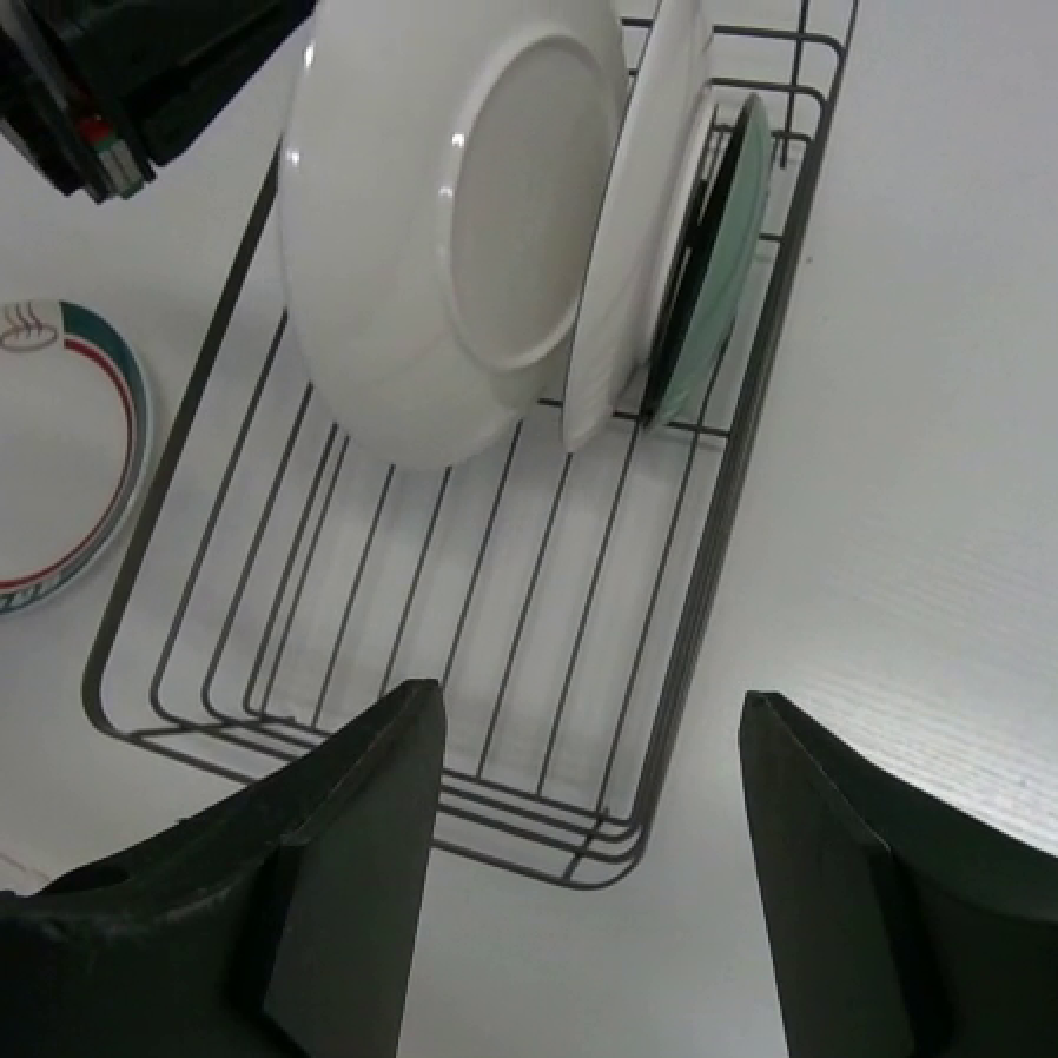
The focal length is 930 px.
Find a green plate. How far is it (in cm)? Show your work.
Position in the image: (722, 248)
Edge pixels: (669, 423), (765, 112)
Size in the image = √((765 − 669)² + (423 − 112)²) = 325 px
Actual size ≈ 13.0 cm
Distance = focal length × actual size / size in the image = 930 × 13.0 / 325 = 37.2 cm
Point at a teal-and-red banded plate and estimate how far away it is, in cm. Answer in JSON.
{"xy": [5, 458], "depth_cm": 55.6}
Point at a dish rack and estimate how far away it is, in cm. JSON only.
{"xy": [298, 576], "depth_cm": 49.8}
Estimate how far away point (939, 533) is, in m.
0.440
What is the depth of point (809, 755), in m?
0.109
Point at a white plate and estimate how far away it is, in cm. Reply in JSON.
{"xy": [451, 130], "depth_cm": 26.8}
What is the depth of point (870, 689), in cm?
43.0
